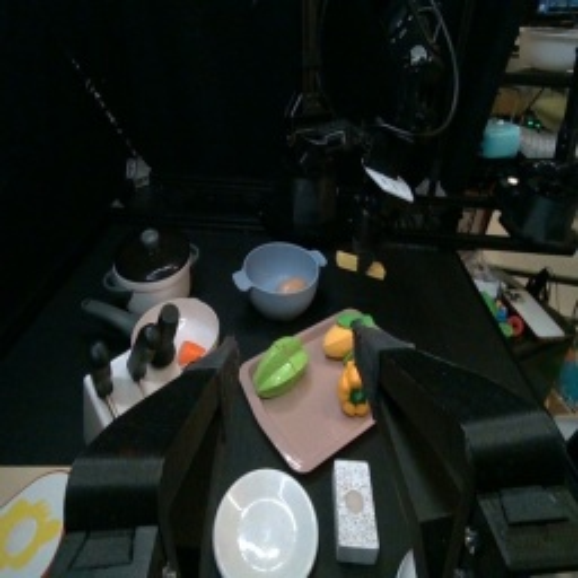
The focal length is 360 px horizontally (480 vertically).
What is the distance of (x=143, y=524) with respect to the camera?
69mm

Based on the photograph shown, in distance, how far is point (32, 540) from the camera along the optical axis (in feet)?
0.65

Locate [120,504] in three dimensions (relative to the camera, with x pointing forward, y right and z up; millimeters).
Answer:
(69, -33, -31)

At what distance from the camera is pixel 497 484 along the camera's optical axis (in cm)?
7.1

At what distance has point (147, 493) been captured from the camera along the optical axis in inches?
2.72

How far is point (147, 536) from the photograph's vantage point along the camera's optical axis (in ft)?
0.23

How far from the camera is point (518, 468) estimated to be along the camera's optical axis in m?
0.07

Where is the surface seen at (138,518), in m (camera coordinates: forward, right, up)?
(0.069, -0.030, -0.033)

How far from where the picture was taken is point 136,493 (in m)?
0.07

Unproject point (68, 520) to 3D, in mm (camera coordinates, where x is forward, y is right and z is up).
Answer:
(69, -43, -34)

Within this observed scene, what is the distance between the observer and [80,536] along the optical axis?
0.07 m

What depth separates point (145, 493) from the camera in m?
0.07
